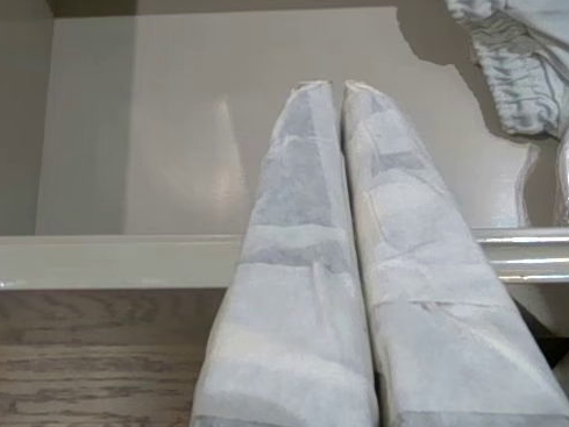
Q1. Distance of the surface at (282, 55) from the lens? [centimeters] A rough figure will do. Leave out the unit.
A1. 55

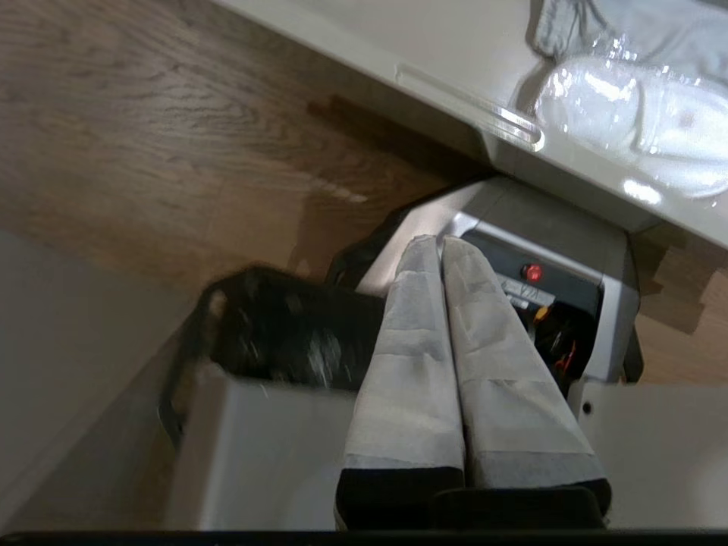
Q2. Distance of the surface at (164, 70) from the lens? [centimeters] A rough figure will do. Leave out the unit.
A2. 91

